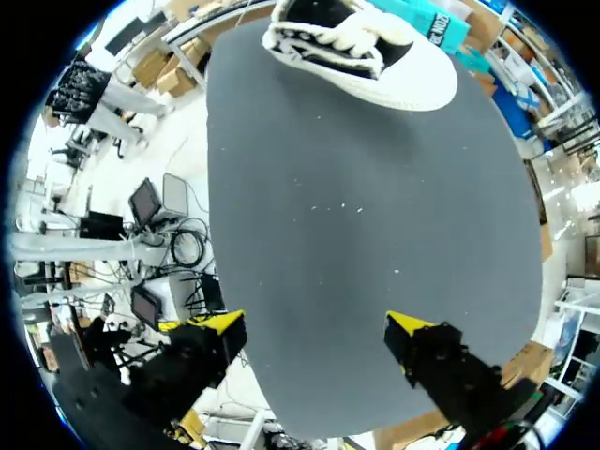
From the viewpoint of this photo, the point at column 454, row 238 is two hundred forty-six millimetres away.
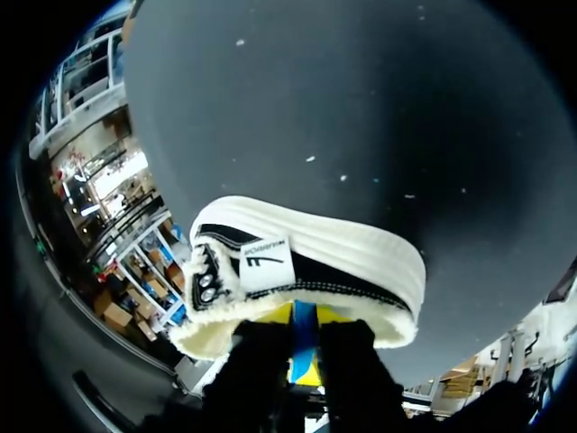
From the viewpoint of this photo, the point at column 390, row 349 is two hundred thirteen millimetres away.
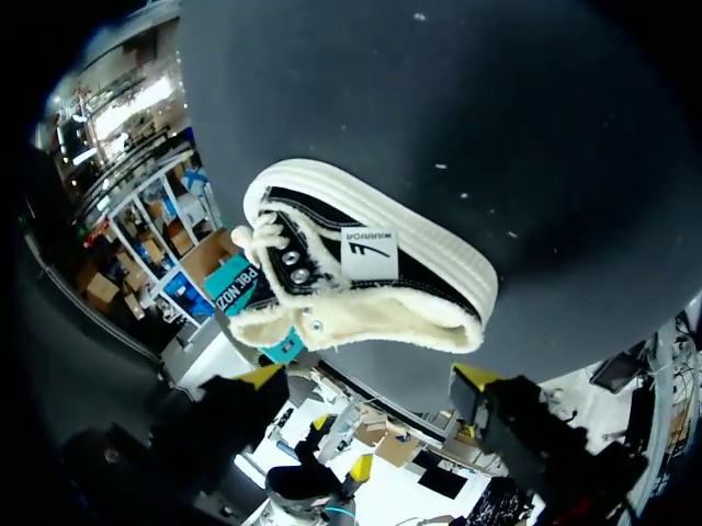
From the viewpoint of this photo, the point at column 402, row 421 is one thousand two hundred forty-five millimetres away.
